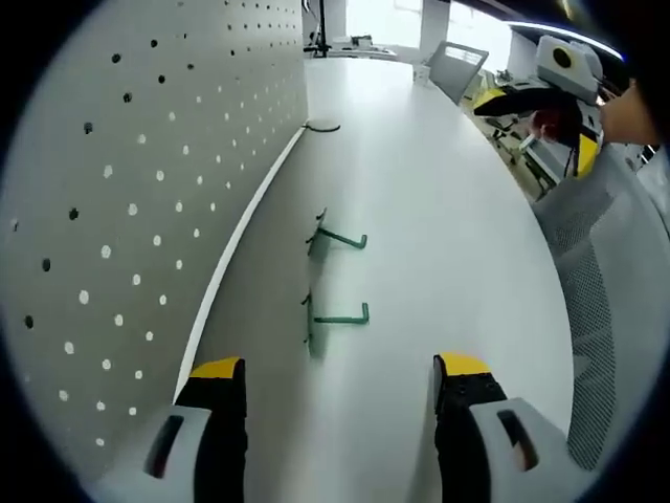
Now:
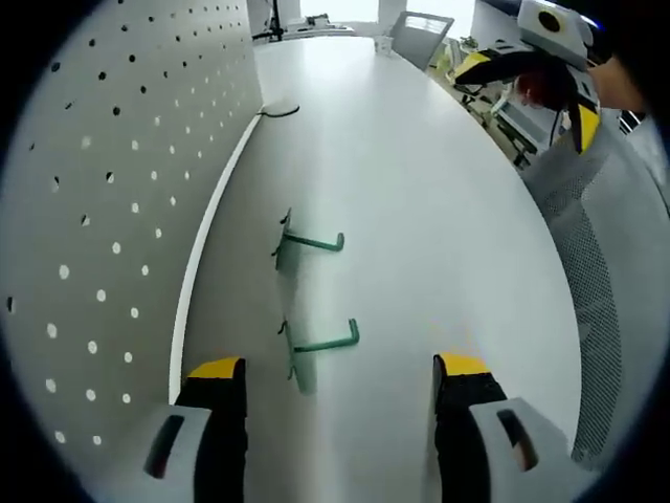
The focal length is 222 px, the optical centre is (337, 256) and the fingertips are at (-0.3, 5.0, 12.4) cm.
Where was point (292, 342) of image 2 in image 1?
[312, 314]
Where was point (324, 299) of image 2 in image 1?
[344, 283]
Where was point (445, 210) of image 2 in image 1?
[458, 228]
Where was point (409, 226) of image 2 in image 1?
[425, 237]
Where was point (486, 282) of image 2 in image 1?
[488, 295]
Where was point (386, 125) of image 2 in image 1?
[417, 150]
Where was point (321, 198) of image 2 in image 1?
[353, 205]
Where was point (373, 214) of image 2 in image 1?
[395, 223]
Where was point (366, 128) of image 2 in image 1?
[399, 151]
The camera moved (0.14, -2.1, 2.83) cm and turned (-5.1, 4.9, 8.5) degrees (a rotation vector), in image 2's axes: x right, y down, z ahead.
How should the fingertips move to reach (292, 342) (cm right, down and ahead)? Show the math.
Same point in image 1: (312, 314)
Lens distortion: too large to triangulate
Depth by eye ≈ 12.5 cm
Right of the camera ≈ -2.7 cm
Down from the camera ≈ 5.2 cm
From the fingertips = (right, down, depth) - fingertips = (-2.7, 5.2, 12.5) - (-0.3, 5.0, 12.4) = (-2.4, 0.2, 0.1) cm
If I closed now, would that point be between the fingertips? maybe
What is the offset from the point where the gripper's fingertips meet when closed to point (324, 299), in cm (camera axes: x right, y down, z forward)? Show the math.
Same point in image 1: (344, 283)
Lens distortion: small
Corrected for the turn = (344, 283) rotated by (5.1, -4.9, -8.5) degrees = (328, 263)
Parallax in y = 263 - 299 = -36 px
Pixels from centre = 263 - 256 = 7 px
Depth = (focal length · move down - pixels from centre · move ahead) / parallax = (222 · (-2.1) - 7 · 2.83) / (-36) = (-466.2 - 19.81) / (-36) = -486.01 / (-36) = 13.5 cm
Right of the camera = (x - centre x) · depth / focal length = (324 - 337) · 13.5 / 222 = -0.8 cm
Down from the camera = (y - centre y) · depth / focal length = (299 - 256) · 13.5 / 222 = 2.6 cm
From the fingertips = (right, down, depth) - fingertips = (-0.8, 2.6, 13.5) - (-0.3, 5.0, 12.4) = (-0.5, -2.4, 1.1) cm
If I closed now, would that point be between the fingertips? no
